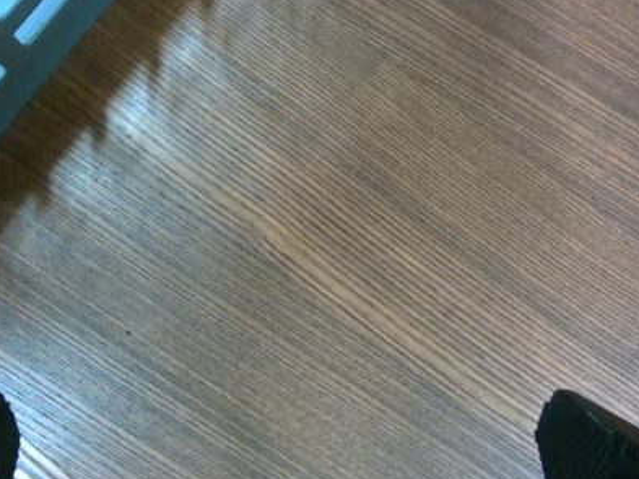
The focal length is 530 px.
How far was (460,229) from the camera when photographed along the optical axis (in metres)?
0.229

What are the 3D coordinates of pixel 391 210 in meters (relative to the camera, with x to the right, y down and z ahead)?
(0.030, -0.012, 0.227)

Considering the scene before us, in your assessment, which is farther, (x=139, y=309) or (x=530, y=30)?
(x=530, y=30)

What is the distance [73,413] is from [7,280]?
6.2cm

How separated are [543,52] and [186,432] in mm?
224

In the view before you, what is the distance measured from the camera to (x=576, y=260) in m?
0.232

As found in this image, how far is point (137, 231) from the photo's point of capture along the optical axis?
0.217m

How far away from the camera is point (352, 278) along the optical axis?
0.223 metres

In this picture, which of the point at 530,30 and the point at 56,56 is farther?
the point at 530,30

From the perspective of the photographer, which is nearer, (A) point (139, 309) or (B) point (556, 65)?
(A) point (139, 309)

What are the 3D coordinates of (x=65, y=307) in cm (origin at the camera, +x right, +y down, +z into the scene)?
(-10.5, 2.8, 21.2)

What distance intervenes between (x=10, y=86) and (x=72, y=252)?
0.225 ft

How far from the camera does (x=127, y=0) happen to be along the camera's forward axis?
223mm

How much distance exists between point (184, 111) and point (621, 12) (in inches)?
7.81

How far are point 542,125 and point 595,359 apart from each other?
0.102 metres

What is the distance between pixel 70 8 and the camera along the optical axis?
18.5cm

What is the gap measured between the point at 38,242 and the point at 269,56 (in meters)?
0.126

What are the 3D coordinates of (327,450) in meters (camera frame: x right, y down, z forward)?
(0.003, 0.087, 0.218)

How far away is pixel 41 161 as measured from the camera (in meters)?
0.215

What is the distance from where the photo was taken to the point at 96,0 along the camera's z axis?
20.5 cm

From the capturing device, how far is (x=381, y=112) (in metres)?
0.229
